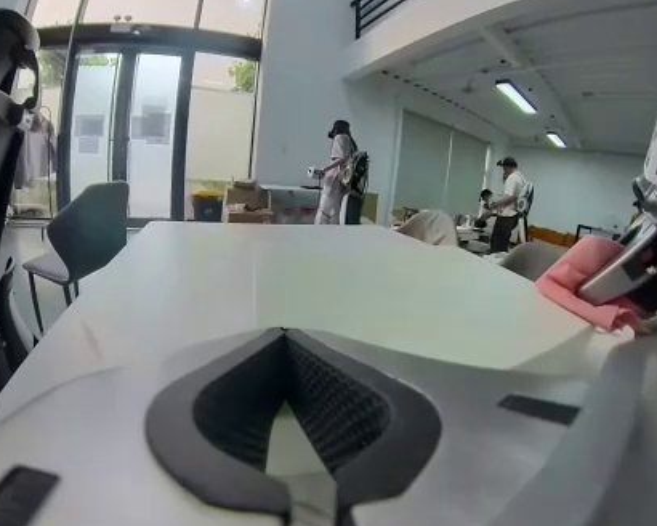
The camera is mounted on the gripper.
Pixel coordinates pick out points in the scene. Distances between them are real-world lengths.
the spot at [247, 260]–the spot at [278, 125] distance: 3.0 meters.
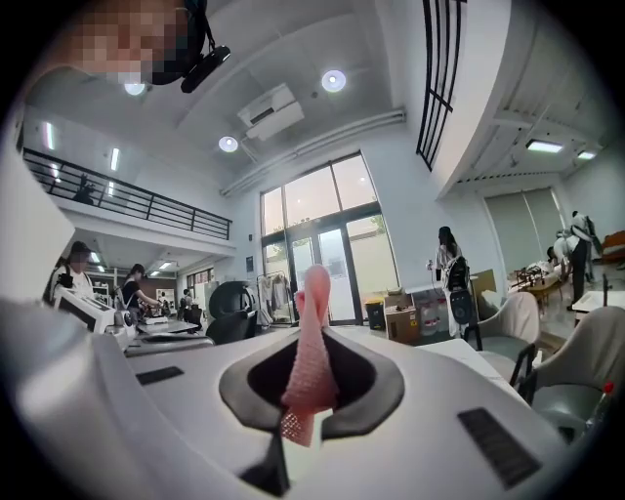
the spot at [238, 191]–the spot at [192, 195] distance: 1.6 meters.
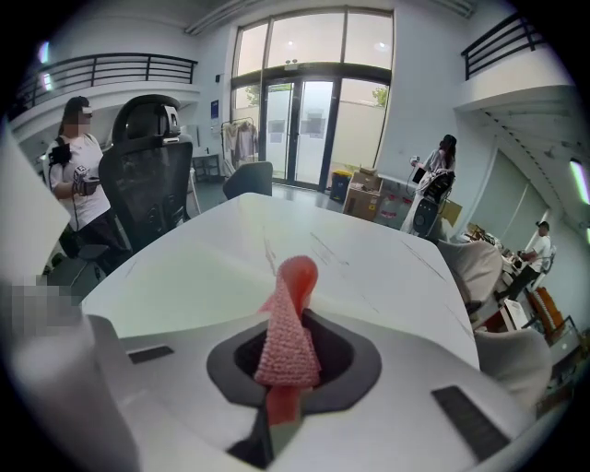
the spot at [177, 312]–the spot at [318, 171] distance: 3.2 meters.
